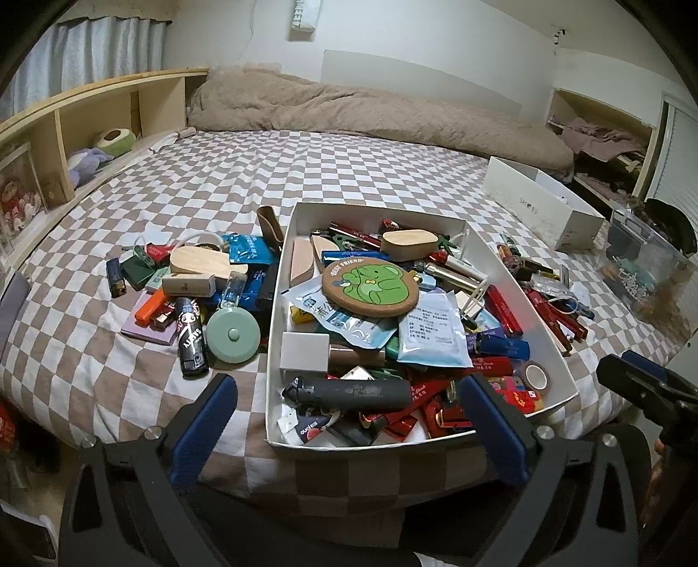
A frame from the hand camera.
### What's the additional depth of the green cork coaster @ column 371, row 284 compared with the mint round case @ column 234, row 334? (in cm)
around 4.6 cm

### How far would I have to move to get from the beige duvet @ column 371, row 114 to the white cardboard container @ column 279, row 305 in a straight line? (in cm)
around 105.3 cm

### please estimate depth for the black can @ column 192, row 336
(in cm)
around 20.7 cm

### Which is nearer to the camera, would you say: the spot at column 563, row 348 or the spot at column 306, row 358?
the spot at column 306, row 358

